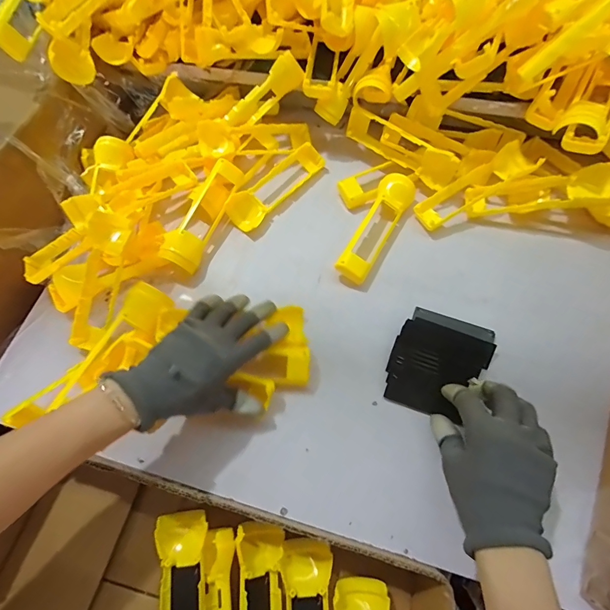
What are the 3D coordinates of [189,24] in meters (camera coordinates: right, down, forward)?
(-0.165, -0.402, 0.515)

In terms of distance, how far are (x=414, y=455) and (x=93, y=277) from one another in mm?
426

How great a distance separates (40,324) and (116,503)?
0.25 m

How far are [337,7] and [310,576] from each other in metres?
0.65

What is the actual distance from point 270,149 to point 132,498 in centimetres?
48.8

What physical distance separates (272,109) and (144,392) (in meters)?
0.47

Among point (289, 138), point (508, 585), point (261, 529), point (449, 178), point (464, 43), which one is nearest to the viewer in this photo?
point (508, 585)

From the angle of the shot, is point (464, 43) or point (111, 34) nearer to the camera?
point (464, 43)

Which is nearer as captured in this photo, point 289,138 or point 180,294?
point 180,294

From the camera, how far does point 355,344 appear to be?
426 mm

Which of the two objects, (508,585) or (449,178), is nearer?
(508,585)

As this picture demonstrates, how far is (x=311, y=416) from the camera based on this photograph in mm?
400

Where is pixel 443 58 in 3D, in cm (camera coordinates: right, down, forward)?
(16.1, -28.7, 41.8)

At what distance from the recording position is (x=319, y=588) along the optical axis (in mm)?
352

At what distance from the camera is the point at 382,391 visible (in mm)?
400

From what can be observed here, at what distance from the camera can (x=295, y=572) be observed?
360mm

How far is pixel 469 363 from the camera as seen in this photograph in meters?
0.40

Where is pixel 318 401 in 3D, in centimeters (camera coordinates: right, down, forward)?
(1.5, 10.8, 40.4)

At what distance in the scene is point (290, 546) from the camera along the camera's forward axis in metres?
0.37

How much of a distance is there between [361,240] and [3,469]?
0.43m

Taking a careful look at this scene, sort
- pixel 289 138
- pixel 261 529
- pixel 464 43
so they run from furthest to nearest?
pixel 289 138 → pixel 464 43 → pixel 261 529

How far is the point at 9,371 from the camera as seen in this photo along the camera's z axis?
17.56 inches

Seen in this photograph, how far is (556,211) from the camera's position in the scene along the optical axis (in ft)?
1.59
